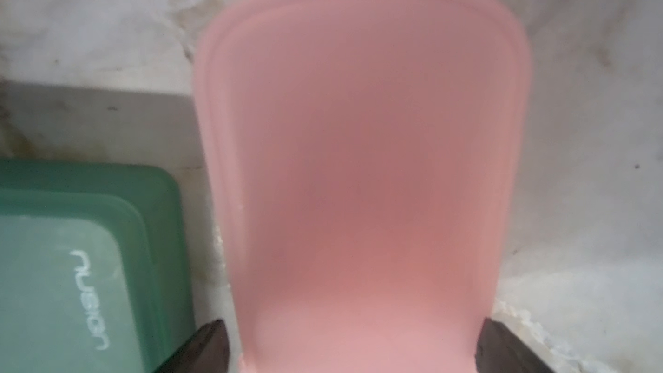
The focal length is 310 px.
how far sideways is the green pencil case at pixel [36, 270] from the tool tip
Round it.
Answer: 3 in to the left
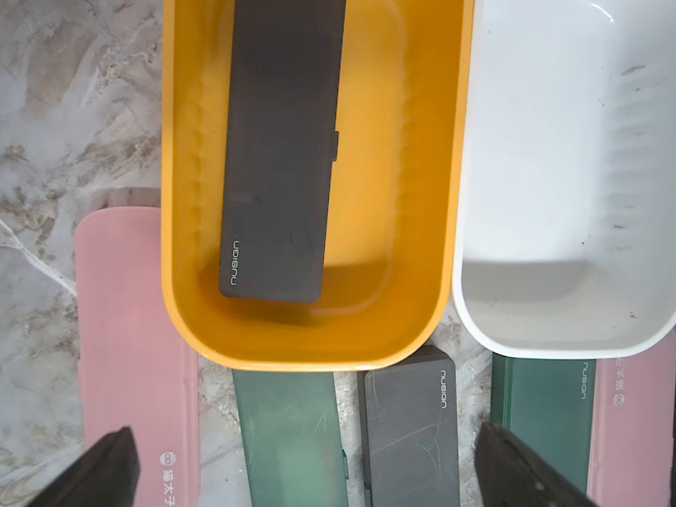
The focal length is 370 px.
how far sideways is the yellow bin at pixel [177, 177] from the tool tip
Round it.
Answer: 3 in to the left
